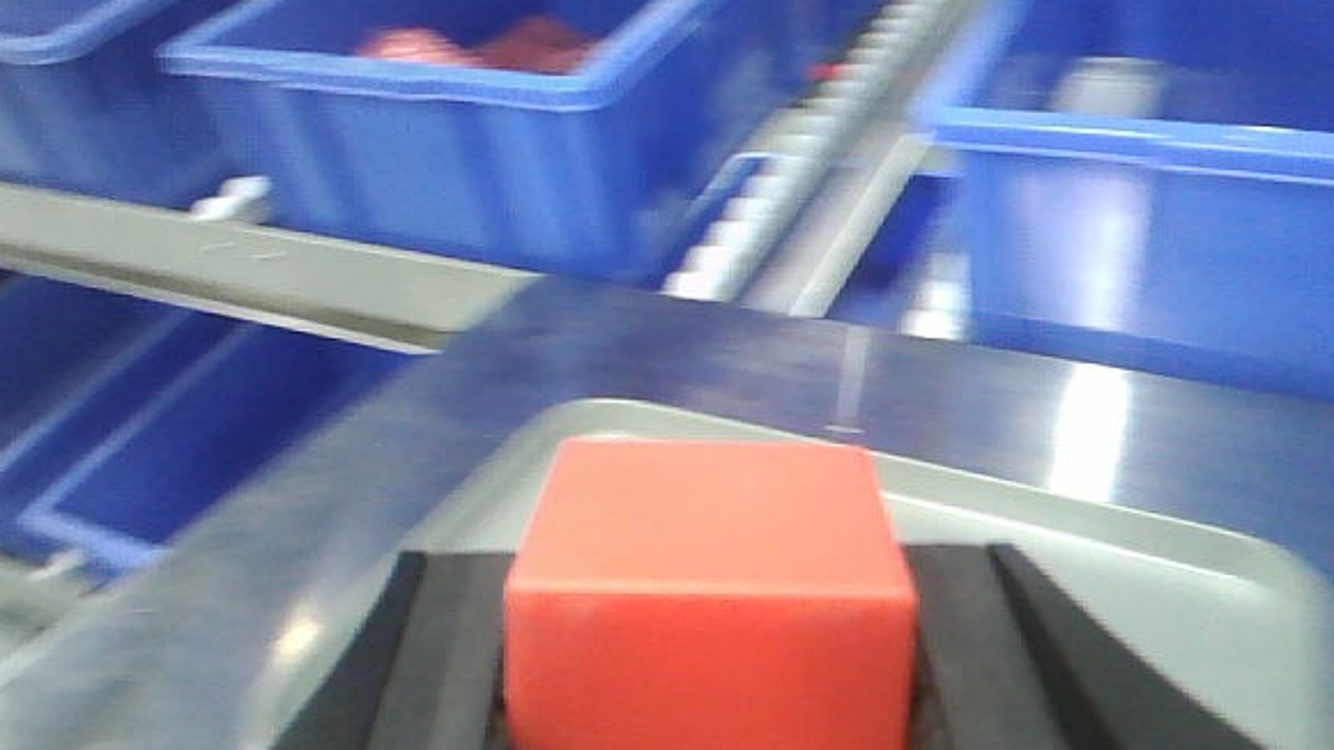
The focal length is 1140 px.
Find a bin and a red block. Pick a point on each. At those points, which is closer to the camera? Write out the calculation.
Bin: pixel (1176, 100), depth ≈ 88.9 cm
Red block: pixel (711, 606), depth ≈ 9.2 cm
Compare the depths: 9.2 < 88.9
Answer: red block
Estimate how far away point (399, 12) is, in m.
0.96
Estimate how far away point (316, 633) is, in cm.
46.3
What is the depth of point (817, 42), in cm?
94.4
